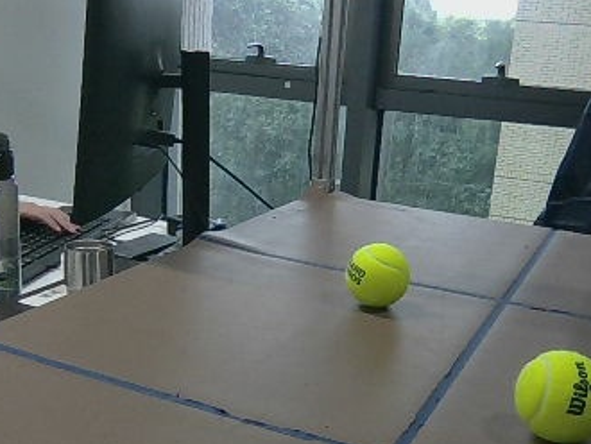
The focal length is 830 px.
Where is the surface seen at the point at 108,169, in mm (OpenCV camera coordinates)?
(-241, -68, 1079)

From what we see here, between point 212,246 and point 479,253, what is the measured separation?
36.0 cm

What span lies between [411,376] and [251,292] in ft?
0.81

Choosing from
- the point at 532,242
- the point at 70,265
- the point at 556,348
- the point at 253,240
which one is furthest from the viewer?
the point at 532,242

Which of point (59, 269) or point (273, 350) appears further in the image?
point (59, 269)

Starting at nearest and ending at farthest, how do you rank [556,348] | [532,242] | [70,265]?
[556,348]
[70,265]
[532,242]

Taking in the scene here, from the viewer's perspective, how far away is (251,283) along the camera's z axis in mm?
934

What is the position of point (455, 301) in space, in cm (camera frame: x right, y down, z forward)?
(17.8, 8.9, 92.5)

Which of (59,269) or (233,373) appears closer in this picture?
(233,373)

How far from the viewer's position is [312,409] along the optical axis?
64.0 cm

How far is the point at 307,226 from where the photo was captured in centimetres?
121.2

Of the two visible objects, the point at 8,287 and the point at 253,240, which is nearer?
the point at 8,287

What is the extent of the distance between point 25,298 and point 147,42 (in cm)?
42.4

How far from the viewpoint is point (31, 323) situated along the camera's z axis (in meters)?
0.78

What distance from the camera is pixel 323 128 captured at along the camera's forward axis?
1387 millimetres

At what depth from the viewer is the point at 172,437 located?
58.2cm

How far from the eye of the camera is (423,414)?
64.7 centimetres

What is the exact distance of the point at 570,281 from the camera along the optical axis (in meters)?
1.02

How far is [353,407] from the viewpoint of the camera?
25.54 inches

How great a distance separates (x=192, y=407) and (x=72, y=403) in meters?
0.09

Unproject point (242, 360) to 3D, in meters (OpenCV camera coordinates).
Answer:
(-0.046, 0.122, 0.724)

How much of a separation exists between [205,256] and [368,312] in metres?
0.26

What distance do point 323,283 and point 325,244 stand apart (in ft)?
0.60
